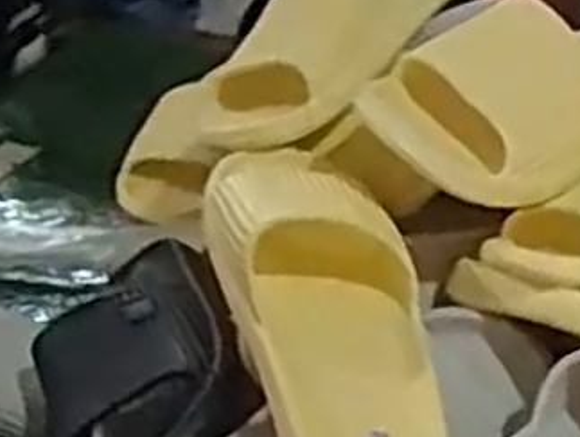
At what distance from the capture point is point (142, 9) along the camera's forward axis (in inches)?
51.30

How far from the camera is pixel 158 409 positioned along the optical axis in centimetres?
68.0

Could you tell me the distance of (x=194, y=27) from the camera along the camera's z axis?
4.330 feet

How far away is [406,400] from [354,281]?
0.091 meters

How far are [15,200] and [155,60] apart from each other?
1.351 ft

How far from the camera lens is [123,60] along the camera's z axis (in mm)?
1342

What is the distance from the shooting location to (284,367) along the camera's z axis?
64.5 cm

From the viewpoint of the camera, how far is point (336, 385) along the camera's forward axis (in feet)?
2.058

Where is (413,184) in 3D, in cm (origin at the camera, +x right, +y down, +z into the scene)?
(7.3, -2.0, 75.5)

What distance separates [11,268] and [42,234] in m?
0.039

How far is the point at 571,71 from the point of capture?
2.415ft

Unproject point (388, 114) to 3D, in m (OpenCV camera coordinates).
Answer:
(0.055, -0.058, 0.712)

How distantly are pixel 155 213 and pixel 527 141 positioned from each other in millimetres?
359

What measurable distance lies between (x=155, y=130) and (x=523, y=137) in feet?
1.182

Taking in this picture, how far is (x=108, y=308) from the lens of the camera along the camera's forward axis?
0.728 meters

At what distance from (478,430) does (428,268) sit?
0.390 ft

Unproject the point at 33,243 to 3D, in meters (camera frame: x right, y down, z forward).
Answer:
(-0.190, 0.019, 0.949)

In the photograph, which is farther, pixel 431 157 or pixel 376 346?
pixel 431 157

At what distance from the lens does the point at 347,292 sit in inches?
26.52
